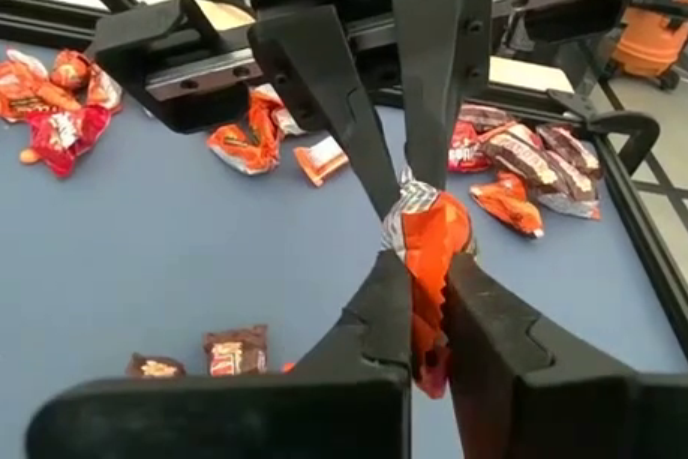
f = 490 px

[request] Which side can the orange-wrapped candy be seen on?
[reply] right
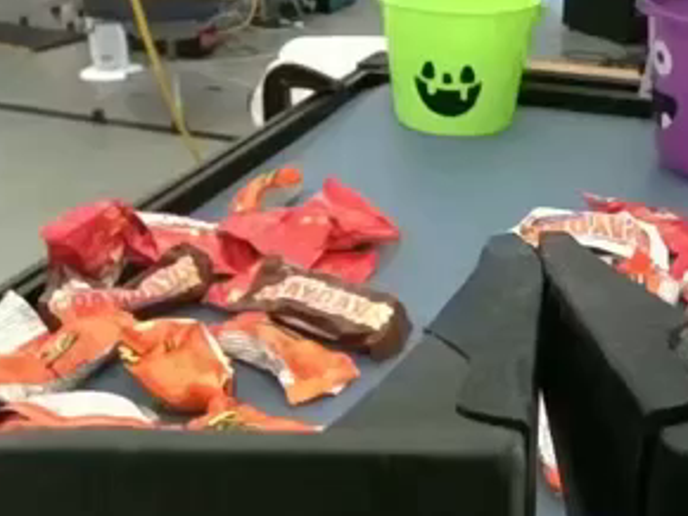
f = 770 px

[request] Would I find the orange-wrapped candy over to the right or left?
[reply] left
